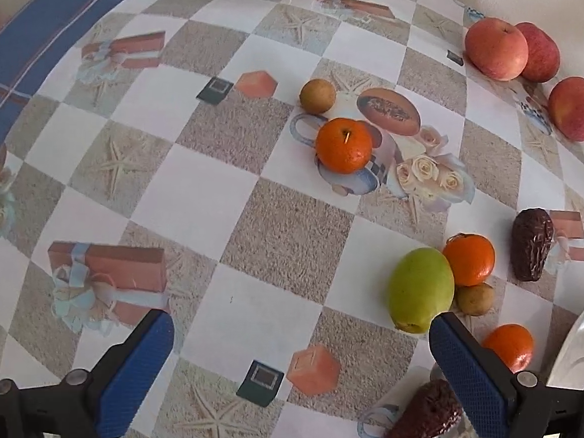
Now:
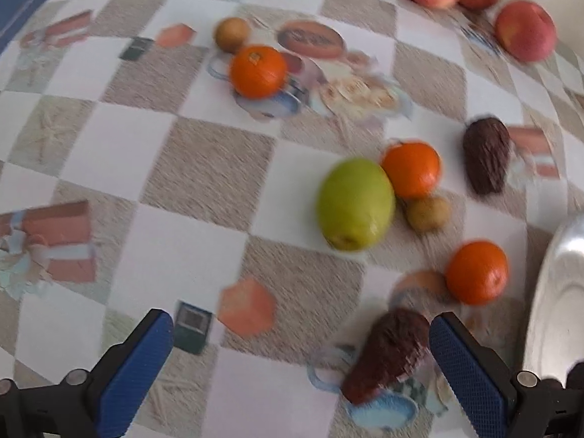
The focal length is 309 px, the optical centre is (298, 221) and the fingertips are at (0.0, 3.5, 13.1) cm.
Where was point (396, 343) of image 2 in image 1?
[437, 411]
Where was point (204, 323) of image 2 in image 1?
[275, 381]
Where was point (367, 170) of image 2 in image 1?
[438, 264]
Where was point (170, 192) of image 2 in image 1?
[251, 256]
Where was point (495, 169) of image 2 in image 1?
[537, 260]
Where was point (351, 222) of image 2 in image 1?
[420, 312]
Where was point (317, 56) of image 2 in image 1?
[395, 130]
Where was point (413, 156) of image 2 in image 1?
[474, 250]
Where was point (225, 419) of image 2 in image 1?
out of view
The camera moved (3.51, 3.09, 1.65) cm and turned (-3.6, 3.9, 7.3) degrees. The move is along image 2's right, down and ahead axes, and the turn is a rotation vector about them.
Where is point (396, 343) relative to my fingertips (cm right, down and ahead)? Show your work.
Same point in image 1: (437, 411)
Lens distortion: too large to triangulate
Depth by eye ≈ 13.6 cm
Right of the camera ≈ 4.7 cm
Down from the camera ≈ 5.9 cm
From the fingertips = (right, down, depth) - fingertips = (4.7, 5.9, 13.6) - (0.0, 3.5, 13.1) = (4.7, 2.4, 0.5) cm
Between the fingers? no
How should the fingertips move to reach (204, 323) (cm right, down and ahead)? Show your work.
Same point in image 1: (275, 381)
Lens distortion: too large to triangulate
Depth by eye ≈ 15.0 cm
Right of the camera ≈ -4.9 cm
Down from the camera ≈ 5.4 cm
From the fingertips = (right, down, depth) - fingertips = (-4.9, 5.4, 15.0) - (0.0, 3.5, 13.1) = (-4.9, 1.9, 1.9) cm
Between the fingers? no
